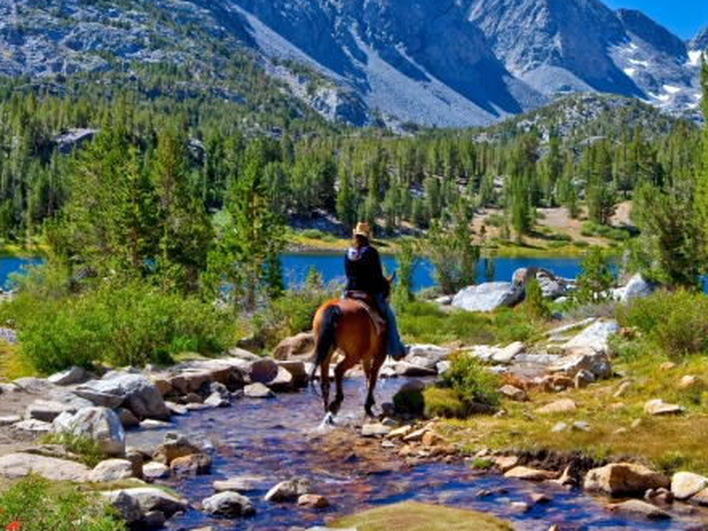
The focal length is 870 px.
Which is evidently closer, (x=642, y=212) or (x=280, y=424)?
(x=280, y=424)

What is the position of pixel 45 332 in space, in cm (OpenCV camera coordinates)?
(-983, 217, 2877)

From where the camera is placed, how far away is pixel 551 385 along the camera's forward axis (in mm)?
25176

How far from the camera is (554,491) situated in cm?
1638

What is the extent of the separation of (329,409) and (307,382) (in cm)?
505

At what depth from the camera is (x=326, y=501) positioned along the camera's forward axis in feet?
52.0

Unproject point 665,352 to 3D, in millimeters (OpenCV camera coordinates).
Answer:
(9887, 2754, 27135)

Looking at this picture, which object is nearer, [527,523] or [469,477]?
[527,523]

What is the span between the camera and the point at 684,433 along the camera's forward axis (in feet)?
58.1

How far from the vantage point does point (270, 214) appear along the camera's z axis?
48.3 meters

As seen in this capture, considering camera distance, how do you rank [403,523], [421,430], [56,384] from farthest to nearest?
[56,384]
[421,430]
[403,523]

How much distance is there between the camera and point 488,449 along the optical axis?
19.3m

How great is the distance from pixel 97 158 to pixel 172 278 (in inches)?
696

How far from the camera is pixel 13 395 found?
24063 millimetres

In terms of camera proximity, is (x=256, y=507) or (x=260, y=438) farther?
(x=260, y=438)

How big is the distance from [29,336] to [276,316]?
42.8ft

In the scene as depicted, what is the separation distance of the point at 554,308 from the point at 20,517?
4044 centimetres

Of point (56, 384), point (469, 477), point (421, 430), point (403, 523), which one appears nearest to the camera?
point (403, 523)

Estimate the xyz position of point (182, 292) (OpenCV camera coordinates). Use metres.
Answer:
(-9.03, 1.46, 47.17)

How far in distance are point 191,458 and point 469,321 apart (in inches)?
1065

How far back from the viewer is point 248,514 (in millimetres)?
15225

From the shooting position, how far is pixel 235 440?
2181 cm

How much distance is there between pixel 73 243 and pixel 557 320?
108 feet
